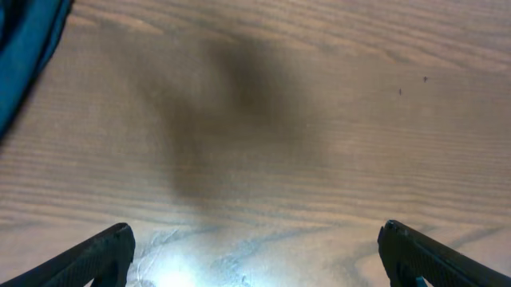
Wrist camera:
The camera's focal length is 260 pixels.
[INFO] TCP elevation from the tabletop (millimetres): 144
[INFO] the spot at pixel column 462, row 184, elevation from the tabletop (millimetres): 0
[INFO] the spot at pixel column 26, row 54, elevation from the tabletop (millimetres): 17
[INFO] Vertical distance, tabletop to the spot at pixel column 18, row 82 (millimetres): 15
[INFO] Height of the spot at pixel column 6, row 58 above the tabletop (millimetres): 20
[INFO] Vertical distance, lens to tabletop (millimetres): 242
